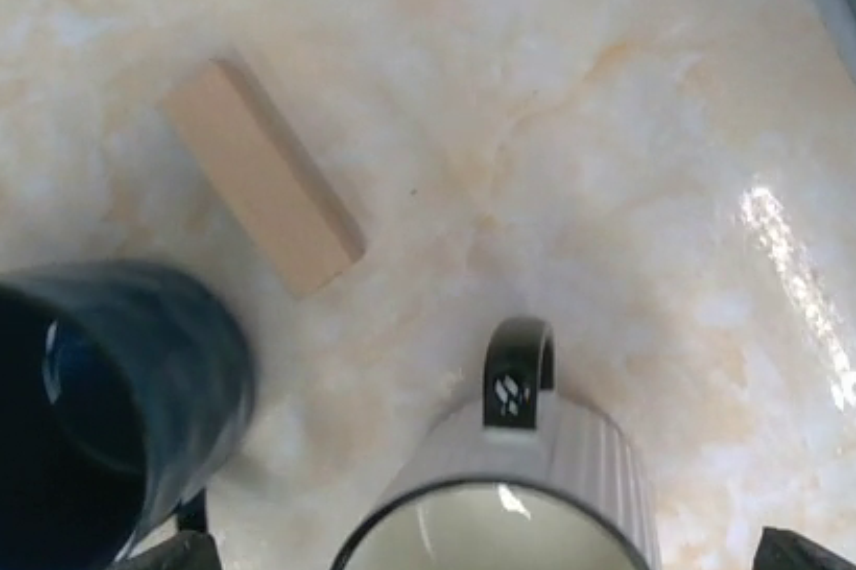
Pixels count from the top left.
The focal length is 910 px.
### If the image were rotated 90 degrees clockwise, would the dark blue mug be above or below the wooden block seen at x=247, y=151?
above

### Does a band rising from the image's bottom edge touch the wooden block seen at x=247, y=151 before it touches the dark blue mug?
no

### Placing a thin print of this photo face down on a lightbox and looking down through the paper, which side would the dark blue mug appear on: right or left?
right

